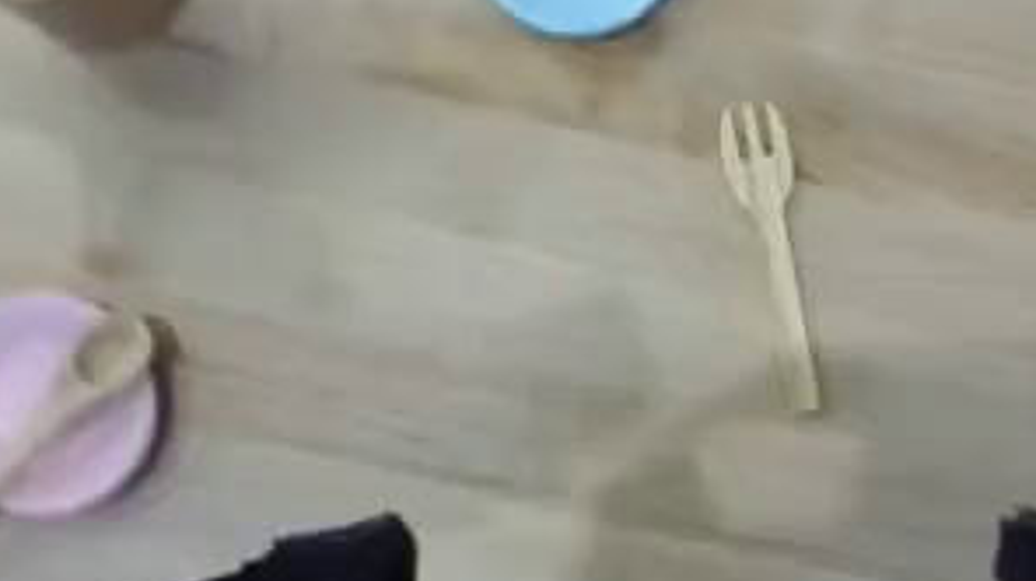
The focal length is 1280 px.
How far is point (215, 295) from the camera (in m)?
0.464
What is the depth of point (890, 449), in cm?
46.9
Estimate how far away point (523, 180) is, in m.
0.465
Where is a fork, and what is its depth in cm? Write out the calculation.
Position in the image: (757, 159)
Edges: (748, 108), (799, 412)
Size in pixels = √((799 − 748)² + (412 − 108)²) = 308 px
Real size ≈ 11.1 cm
Depth = focal length × real size / size in pixels = 1280 × 11.1 / 308 = 46.1 cm
